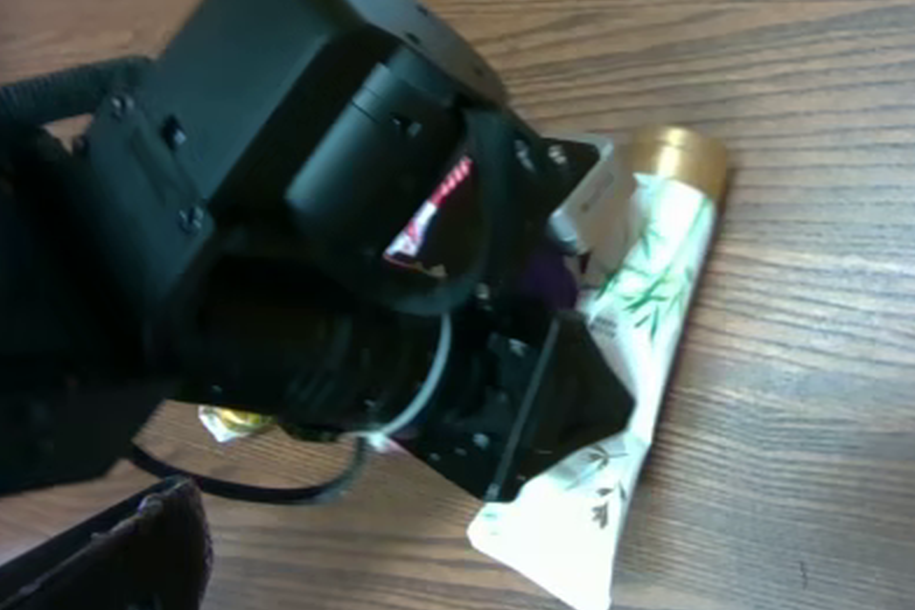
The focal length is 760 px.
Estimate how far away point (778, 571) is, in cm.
33.9
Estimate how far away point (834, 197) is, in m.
0.351
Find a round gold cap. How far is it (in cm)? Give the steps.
Pixel: (673, 153)
Opposite edges: (630, 138), (724, 173)
Size in pixels = sqrt((724 - 630)^2 + (173 - 138)^2) = 100 px
Real size ≈ 4.7 cm
Distance = focal length * real size / size in pixels = 760 * 4.7 / 100 = 35.7 cm
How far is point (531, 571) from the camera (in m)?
0.347
